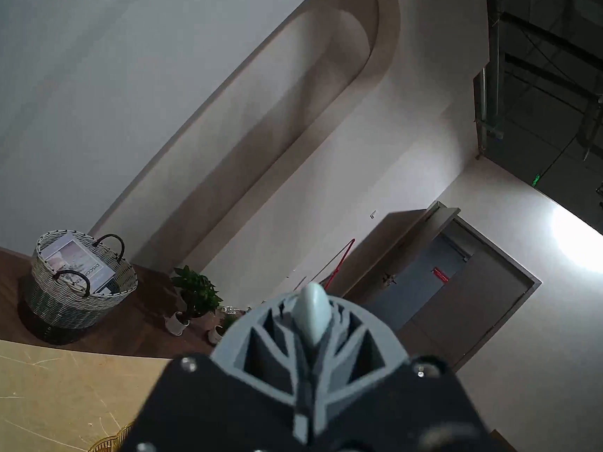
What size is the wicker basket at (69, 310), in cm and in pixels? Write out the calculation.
Actual span ≈ 40.7 cm
Edges: (23, 301), (125, 260)
Apparent span = √((125 - 23)² + (301 - 260)²) = 110 px
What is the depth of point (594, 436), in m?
2.77
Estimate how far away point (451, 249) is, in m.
4.97
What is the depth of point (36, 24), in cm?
106.3
